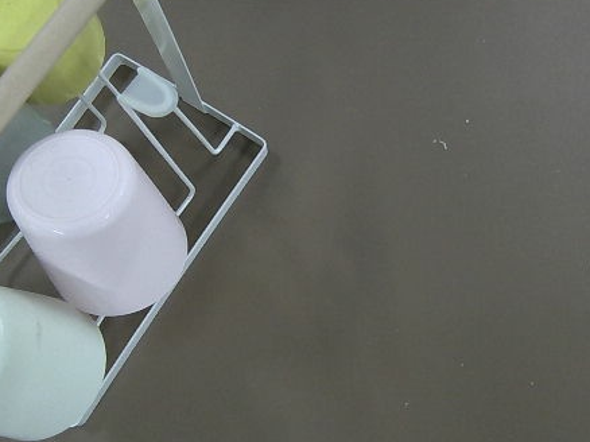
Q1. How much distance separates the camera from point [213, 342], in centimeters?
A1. 42.2

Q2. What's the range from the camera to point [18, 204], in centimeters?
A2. 28.2

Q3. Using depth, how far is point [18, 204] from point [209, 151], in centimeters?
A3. 18.8

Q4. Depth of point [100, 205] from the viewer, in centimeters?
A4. 28.2

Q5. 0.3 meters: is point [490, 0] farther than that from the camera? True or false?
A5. true

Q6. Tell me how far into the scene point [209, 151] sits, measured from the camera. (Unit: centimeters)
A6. 45.5

